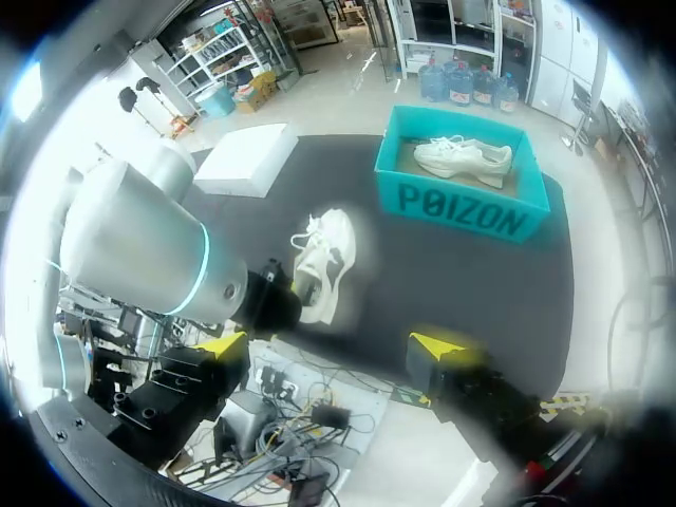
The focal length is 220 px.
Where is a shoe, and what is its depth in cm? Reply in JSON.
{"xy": [327, 256], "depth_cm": 48.2}
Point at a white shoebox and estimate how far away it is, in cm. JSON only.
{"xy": [243, 166], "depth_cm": 67.9}
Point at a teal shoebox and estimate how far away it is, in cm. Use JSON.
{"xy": [508, 213], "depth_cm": 35.9}
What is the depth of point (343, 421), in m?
0.917
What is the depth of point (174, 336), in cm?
154.2
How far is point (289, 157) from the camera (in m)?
0.760
